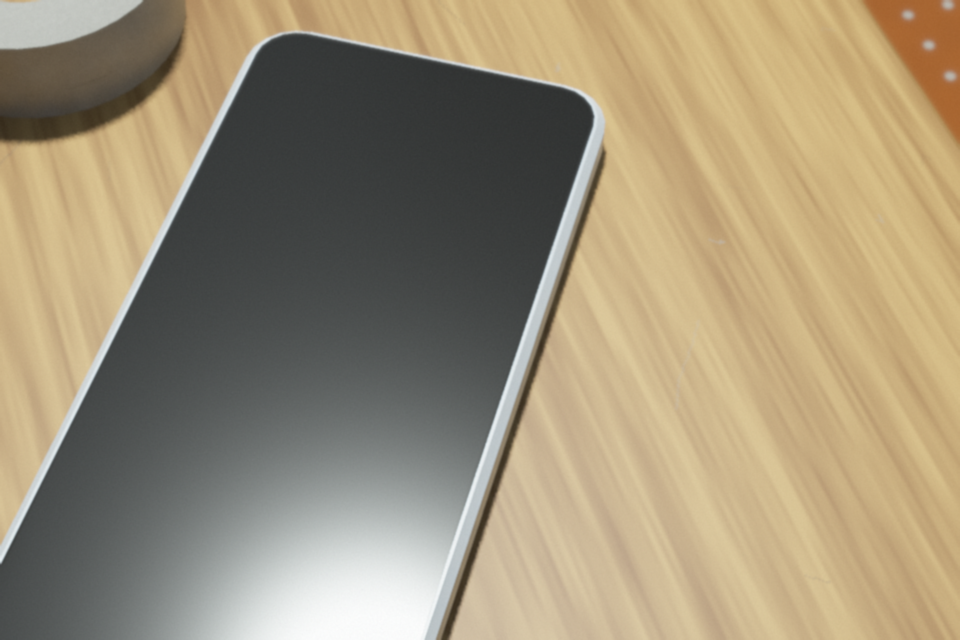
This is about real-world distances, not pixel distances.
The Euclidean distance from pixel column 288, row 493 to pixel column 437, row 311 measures 4 centimetres.
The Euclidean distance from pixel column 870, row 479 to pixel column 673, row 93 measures 9 centimetres.
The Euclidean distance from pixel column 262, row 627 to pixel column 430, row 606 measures 3 centimetres.
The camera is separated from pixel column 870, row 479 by 32 centimetres.
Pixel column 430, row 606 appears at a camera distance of 29 centimetres.
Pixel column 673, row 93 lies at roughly 37 centimetres from the camera.
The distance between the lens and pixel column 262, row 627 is 29 centimetres.
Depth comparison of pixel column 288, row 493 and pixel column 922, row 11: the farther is pixel column 922, row 11.
